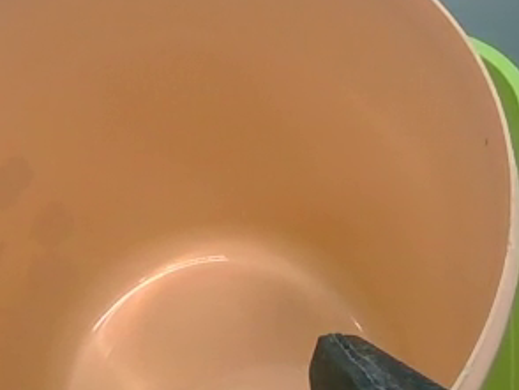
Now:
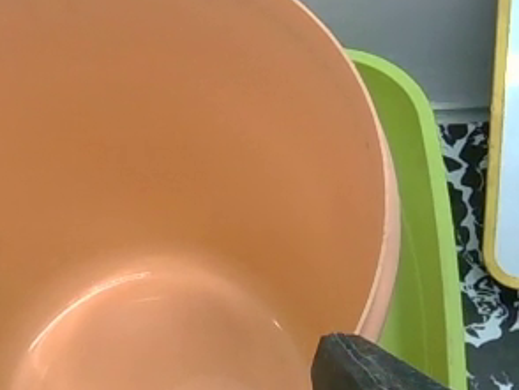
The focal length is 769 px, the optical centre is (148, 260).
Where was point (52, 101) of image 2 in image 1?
[134, 76]
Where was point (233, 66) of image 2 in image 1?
[334, 47]
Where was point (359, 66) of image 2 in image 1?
[455, 48]
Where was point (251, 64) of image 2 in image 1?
[354, 46]
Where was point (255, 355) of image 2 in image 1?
hidden
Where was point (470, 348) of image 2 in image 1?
out of view
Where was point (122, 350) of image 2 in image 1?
[189, 335]
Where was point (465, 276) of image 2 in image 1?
out of view
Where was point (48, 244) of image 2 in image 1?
[119, 223]
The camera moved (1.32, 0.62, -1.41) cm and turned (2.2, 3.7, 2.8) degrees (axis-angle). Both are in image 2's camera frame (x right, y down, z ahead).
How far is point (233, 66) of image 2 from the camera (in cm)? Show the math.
Match in image 1: (334, 47)
Lens distortion: small
Without the rotation = (334, 47) rotated by (-2.2, -3.7, -2.8) degrees = (271, 74)
Disparity in x = 271 − 233 = 38 px
Pixels from centre = 271 − 148 = 123 px
Depth = (focal length × move right − pixels from centre × move ahead) / disparity = (769 × 1.32 − 123 × (-1.41)) / 38 = (1015.08 − (-173.43)) / 38 = 1188.51 / 38 = 31.3 cm
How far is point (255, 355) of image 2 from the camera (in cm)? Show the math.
Match in image 1: hidden, so can't triangulate
Depth ≈ 45.1 cm
